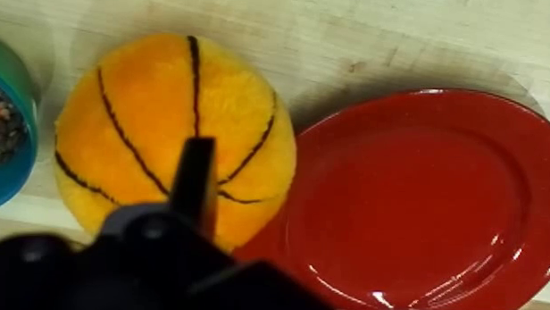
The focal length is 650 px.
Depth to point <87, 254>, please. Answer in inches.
4.6 inches

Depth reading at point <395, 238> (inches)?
20.1 inches

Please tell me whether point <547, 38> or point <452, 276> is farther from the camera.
point <452, 276>

